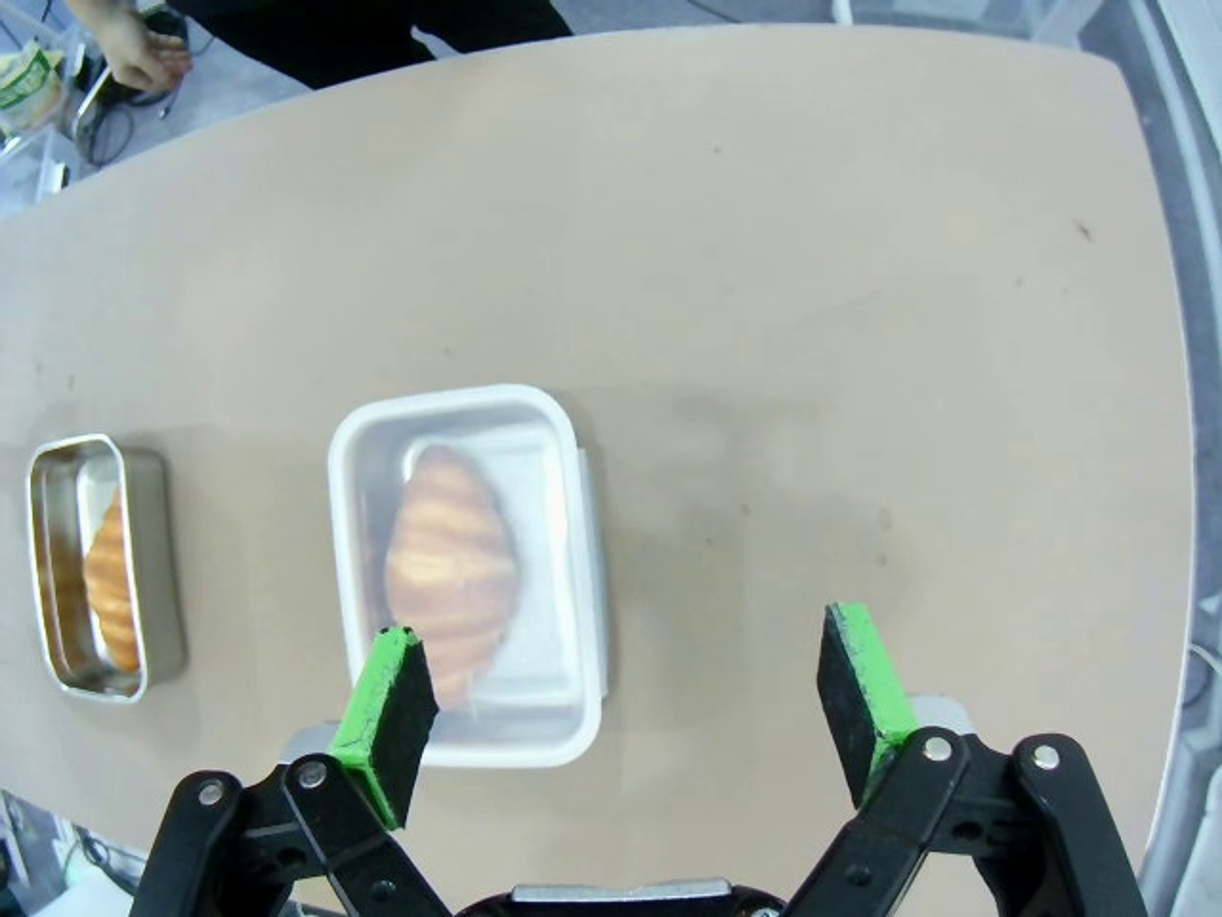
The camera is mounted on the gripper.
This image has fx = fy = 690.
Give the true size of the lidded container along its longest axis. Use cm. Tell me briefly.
20.5 centimeters, roughly.
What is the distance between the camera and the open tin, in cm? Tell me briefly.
38.8 centimeters from the camera.
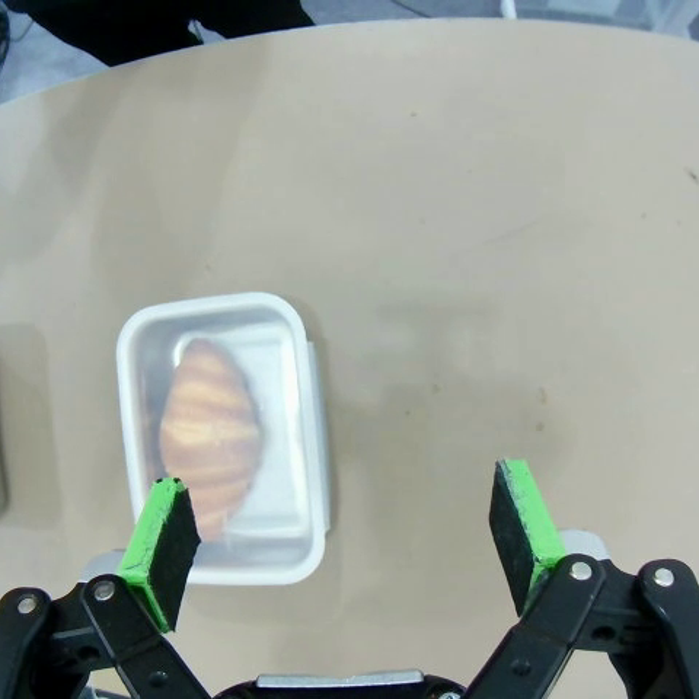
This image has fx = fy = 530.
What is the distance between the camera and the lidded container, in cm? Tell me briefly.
36.0 centimeters from the camera.
